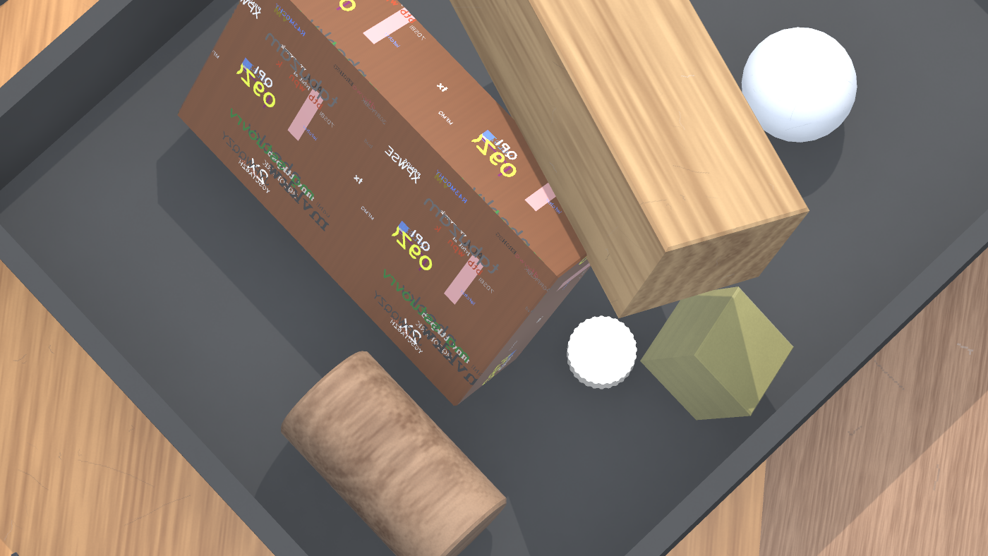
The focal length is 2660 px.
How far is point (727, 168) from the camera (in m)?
0.960
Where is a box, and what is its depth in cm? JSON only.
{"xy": [392, 178], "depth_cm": 99.9}
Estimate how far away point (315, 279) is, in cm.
107.0
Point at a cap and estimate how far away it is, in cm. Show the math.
Position in the image: (601, 352)
Opposite edges: (568, 342), (634, 362)
Size in pixels = √((634 − 568)² + (362 − 342)²) = 69 px
Real size ≈ 2.7 cm
Distance from the camera = focal length × real size / size in pixels = 2660 × 2.7 / 69 = 104.1 cm
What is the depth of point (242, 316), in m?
1.067
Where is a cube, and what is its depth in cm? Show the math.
Position in the image: (718, 354)
Opposite edges: (674, 396), (762, 312)
Size in pixels = √((762 − 674)² + (396 − 312)²) = 122 px
Real size ≈ 4.9 cm
Distance from the camera = focal length × real size / size in pixels = 2660 × 4.9 / 122 = 106.8 cm
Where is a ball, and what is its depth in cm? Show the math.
Position in the image: (799, 84)
Opposite edges: (772, 33), (829, 133)
Size in pixels = √((829 − 772)² + (133 − 33)²) = 115 px
Real size ≈ 4.5 cm
Distance from the camera = focal length × real size / size in pixels = 2660 × 4.5 / 115 = 104.1 cm
